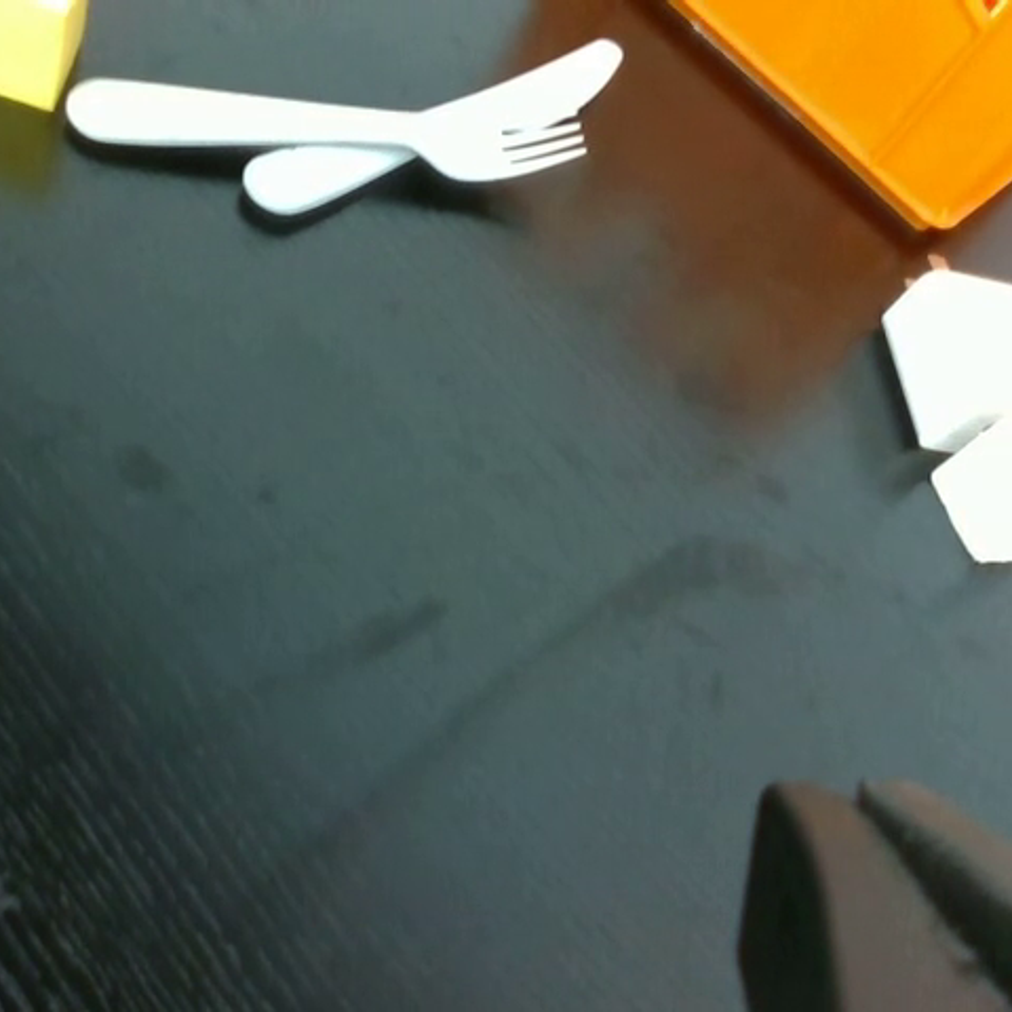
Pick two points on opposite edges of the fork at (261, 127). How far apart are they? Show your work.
True span ≈ 17.4 cm
Opposite edges: (65, 111), (582, 154)
Apparent span = √((582 - 65)² + (154 - 111)²) = 519 px
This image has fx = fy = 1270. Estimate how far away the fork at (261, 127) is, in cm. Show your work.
Distance = focal length · true span / apparent span = 1270 · 17.4 / 519 = 42.6 cm
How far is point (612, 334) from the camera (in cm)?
40.1
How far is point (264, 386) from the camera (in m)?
0.351
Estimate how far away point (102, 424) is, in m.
0.329
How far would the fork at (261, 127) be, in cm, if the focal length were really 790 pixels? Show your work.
Distance = focal length · true span / apparent span = 790 · 17.4 / 519 = 26.5 cm
